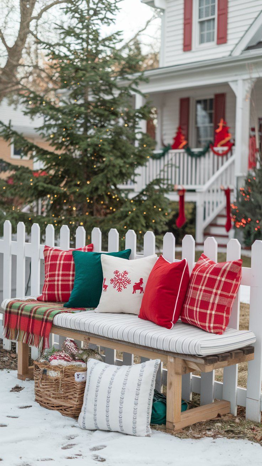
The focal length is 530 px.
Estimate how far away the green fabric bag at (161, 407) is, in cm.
335.9
